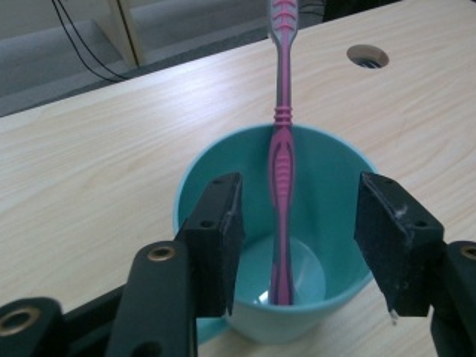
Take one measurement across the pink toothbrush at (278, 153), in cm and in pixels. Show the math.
True size ≈ 1.2 cm
Edges: (268, 153), (293, 153)
Size in pixels = 293 − 268 = 25 px
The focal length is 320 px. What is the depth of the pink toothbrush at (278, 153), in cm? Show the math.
Depth = focal length × true size ÷ size in pixels = 320 × 1.2 ÷ 25 = 15.4 cm
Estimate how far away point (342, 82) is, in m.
0.346
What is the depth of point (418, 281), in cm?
7.4
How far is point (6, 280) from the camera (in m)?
0.201
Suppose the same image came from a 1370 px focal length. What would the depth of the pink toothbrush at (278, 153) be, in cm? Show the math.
Depth = focal length × true size ÷ size in pixels = 1370 × 1.2 ÷ 25 = 65.8 cm
